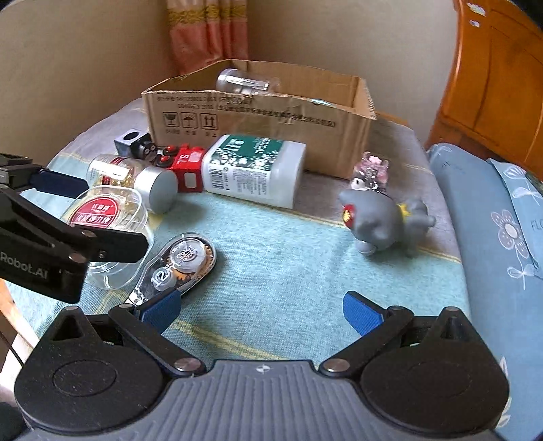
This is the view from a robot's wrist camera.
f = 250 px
Is the blue-green checked blanket at (288, 271) further back in the scene than the surface at (280, 153)? Reply YES or NO. Answer: NO
What depth would a depth sensor at the camera report for the surface at (416, 196)? I need it in centimeters. Just the number. Answer: 25.2
The surface at (460, 116) is how far from the camera? I need it in centimeters. Just the number. Answer: 53.3
how far away is the surface at (275, 324) from the camera in this shot
I need it in centimeters. Just the number. Answer: 15.6
How far is the surface at (460, 116) from the blue-green checked blanket at (288, 271)? I need it in centimeters. Just the number. Answer: 78.2
Nearer to camera: the surface at (158, 290), or the surface at (154, 109)? Answer: surface at (158, 290)
